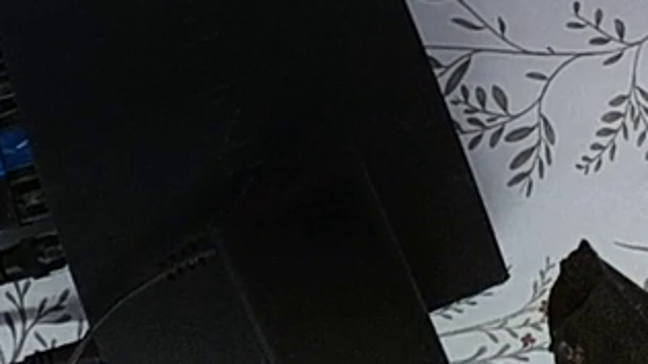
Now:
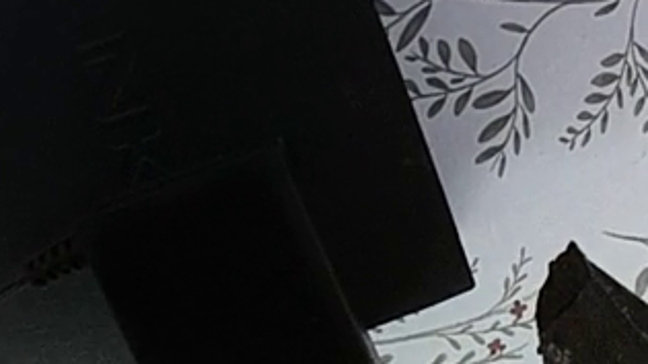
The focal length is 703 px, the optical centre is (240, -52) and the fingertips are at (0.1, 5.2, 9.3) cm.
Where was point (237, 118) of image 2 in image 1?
[323, 146]
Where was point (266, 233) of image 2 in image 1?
[354, 225]
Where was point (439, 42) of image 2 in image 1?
[477, 88]
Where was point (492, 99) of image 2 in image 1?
[520, 134]
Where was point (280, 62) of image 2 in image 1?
[356, 103]
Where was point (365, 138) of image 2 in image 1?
[422, 161]
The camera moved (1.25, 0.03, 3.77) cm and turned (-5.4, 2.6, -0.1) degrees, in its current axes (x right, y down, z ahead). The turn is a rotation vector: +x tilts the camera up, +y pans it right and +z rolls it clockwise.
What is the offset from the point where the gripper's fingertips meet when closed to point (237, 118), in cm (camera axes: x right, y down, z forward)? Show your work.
Match in image 1: (323, 146)
Lens distortion: small
With the camera's turn undone = (323, 146) rotated by (5.4, -2.6, 0.1) degrees = (289, 76)
Shift in x = 289 - 237 = 52 px
Pixels from centre = 289 - 240 = 49 px
Depth = (focal length × move right - pixels from centre × move ahead) / shift = (703 × 1.25 - 49 × 3.77) / 52 = (878.75 - 184.73) / 52 = 694.02 / 52 = 13.3 cm
Right of the camera = (x - centre x) × depth / focal length = (237 - 240) × 13.3 / 703 = -0.1 cm
Down from the camera = (y - centre y) × depth / focal length = (118 - (-52)) × 13.3 / 703 = 3.2 cm
Offset = (right, down, depth) - fingertips = (-0.1, 3.2, 13.3) - (0.1, 5.2, 9.3) = (-0.2, -2.0, 4.0) cm
Would closing now pinch that exact spot? no
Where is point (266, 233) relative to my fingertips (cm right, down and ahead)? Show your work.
Match in image 1: (354, 225)
Lens distortion: large, but it mostly cancels out here
With the camera's turn undone = (354, 225) rotated by (5.4, -2.6, 0.1) degrees = (318, 150)
Shift in y = 150 - 233 = -83 px
Pixels from centre = 150 - (-52) = 202 px
Depth = (focal length × move down - pixels from centre × move ahead) / shift = (703 × 0.03 - 202 × 3.77) / (-83) = (21.09 - 761.54) / (-83) = -740.45 / (-83) = 8.9 cm
Right of the camera ≈ 0.4 cm
Down from the camera ≈ 3.8 cm
Offset = (right, down, depth) - fingertips = (0.4, 3.8, 8.9) - (0.1, 5.2, 9.3) = (0.3, -1.4, -0.4) cm
Would closing now pinch that exact spot? maybe
